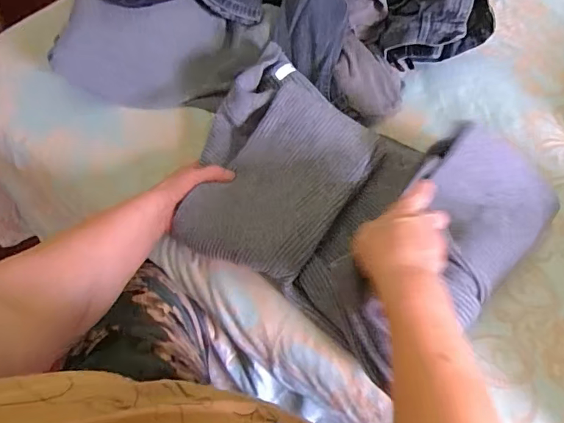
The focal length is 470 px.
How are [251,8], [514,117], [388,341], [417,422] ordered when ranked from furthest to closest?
[251,8] → [514,117] → [388,341] → [417,422]

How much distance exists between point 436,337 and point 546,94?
0.601 meters

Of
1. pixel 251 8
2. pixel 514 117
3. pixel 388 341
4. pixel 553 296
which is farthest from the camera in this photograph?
pixel 251 8

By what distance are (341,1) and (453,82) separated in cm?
23.3

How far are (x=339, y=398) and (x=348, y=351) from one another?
0.066 m

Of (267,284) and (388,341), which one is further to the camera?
(267,284)

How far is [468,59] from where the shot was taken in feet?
2.645

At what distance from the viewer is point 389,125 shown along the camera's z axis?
2.391 feet

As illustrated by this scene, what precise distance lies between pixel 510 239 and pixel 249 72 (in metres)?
0.417

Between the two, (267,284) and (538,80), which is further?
(538,80)

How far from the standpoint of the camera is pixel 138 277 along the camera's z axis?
2.184ft

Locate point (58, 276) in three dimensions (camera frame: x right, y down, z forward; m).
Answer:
(-0.216, 0.063, 0.469)

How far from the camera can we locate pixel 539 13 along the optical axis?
0.885m

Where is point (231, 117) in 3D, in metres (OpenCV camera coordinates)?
(-0.074, -0.139, 0.697)

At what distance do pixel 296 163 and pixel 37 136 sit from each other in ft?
1.468

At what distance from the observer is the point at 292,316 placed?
57.7cm

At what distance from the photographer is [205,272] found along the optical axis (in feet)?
2.057

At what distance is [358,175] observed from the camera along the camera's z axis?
61.9 centimetres

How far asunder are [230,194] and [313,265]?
150mm

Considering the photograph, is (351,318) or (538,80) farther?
(538,80)

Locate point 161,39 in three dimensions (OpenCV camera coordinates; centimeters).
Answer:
(-19.1, -27.6, 76.3)

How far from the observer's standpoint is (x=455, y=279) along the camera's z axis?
1.624 ft

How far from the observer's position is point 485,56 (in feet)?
2.650
